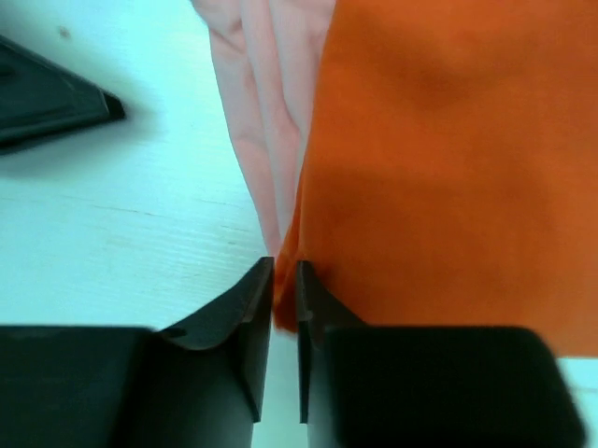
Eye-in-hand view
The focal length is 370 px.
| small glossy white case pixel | no small glossy white case in view |
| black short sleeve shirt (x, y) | not found |
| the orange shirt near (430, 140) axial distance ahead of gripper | 2.2 in |
